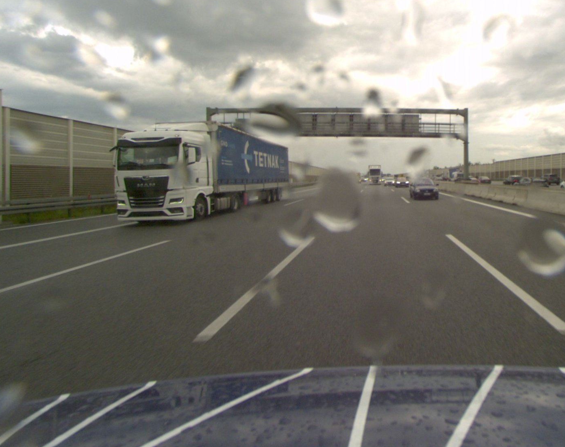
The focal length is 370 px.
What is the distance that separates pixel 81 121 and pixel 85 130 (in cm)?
76

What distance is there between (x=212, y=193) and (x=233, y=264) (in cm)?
888

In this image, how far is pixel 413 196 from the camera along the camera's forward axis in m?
24.9

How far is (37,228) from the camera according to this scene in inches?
670

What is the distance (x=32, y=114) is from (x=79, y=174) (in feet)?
14.9

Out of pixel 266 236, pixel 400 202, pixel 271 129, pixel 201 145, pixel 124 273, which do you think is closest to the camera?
pixel 124 273

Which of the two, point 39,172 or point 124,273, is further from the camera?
point 39,172

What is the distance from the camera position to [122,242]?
12.1 m

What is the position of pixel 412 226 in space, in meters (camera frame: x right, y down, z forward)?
(4.28, 0.14, 11.55)

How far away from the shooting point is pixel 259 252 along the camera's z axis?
29.6ft

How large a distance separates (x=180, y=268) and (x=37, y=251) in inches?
207

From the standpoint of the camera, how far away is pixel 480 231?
996cm

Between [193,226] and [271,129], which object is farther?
[271,129]

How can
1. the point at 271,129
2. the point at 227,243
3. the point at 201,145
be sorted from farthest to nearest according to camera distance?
the point at 271,129 > the point at 201,145 > the point at 227,243

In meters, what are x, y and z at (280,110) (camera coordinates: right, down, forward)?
(0.10, -11.49, 37.85)

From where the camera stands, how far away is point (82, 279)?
768 cm

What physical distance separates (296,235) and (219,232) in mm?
2945

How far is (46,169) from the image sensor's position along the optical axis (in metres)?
25.7

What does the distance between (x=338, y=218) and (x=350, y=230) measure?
3810 mm

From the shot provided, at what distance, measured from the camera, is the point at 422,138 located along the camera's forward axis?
34.5 m

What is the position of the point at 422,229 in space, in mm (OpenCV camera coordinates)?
(4427, 230, 10993)

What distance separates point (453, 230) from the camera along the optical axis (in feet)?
33.8

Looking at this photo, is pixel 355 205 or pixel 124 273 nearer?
pixel 124 273
